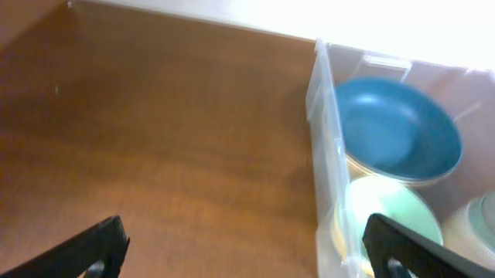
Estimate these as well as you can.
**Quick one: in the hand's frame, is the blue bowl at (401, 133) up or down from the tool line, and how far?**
down by 0.112 m

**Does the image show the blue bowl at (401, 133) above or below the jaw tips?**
above

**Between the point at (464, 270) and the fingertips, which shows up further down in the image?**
the point at (464, 270)

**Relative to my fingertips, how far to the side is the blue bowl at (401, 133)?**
right by 0.268 m

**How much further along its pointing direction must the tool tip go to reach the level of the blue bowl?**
0.328 m

